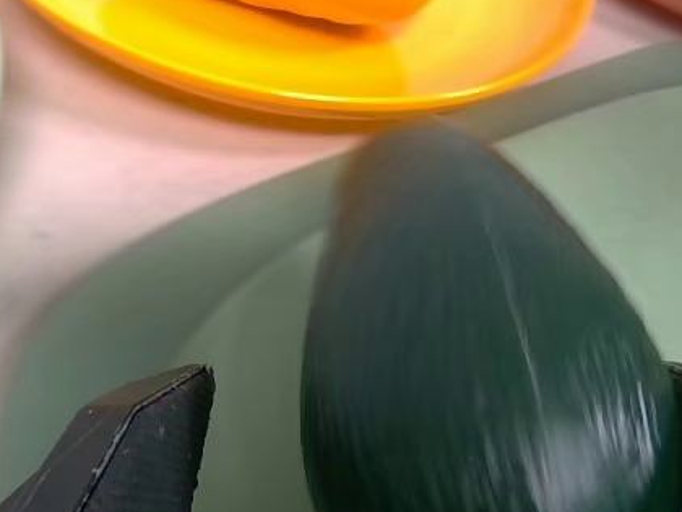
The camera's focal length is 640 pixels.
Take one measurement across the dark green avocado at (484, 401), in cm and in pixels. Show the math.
True size ≈ 5.2 cm
Endpoints: (301, 425), (669, 377)
Size in pixels = √((669 - 301)² + (425 - 377)²) = 371 px
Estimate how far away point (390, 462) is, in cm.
7.6
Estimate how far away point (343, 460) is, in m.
0.081
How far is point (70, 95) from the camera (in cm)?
16.9
